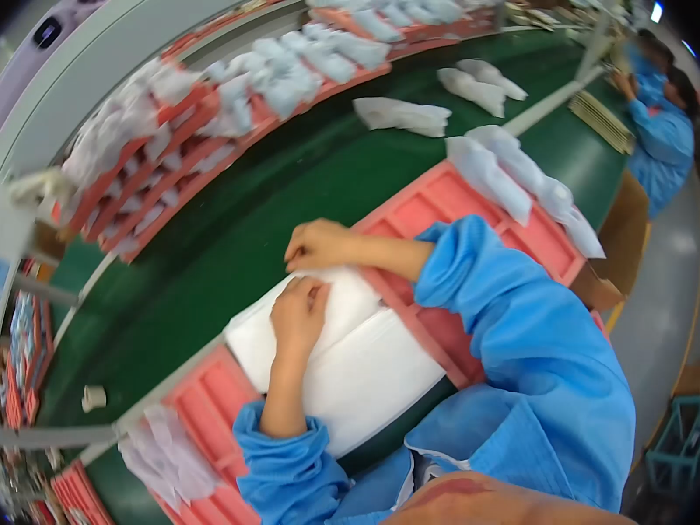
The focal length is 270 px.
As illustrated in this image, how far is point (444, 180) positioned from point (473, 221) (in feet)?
0.491

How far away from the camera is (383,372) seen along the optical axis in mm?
353

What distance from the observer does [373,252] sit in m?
0.374

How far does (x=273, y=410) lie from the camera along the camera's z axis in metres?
0.316

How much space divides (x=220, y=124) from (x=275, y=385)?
54.1cm

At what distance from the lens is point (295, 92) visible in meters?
0.501

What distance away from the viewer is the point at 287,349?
0.339 meters

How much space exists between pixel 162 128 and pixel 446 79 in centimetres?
68.3

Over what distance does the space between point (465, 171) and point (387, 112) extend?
21.1cm

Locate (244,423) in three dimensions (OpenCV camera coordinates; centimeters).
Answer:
(-14.6, 22.4, 30.6)

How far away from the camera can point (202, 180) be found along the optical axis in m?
0.556

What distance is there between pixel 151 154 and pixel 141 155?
0.025m

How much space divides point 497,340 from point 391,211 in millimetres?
284

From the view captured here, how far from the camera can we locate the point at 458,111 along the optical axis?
56.5 centimetres

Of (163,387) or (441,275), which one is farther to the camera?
(163,387)

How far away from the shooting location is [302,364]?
0.338 m

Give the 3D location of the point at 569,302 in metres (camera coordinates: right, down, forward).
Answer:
(0.229, 0.039, 0.208)

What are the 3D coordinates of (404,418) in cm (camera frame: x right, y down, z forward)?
(8.1, 22.3, 33.6)

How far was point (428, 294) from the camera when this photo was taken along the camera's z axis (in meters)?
0.343
